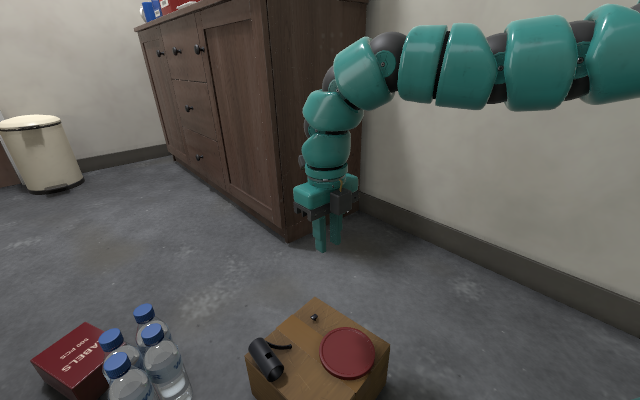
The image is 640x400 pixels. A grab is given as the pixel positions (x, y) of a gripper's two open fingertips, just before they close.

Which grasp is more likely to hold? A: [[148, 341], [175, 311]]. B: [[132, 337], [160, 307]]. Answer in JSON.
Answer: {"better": "B", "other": "misses"}

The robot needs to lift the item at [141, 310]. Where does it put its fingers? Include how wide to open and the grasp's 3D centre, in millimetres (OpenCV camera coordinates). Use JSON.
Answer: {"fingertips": [[131, 329], [161, 314]], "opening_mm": 53, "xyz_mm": [-332, 234, 561]}

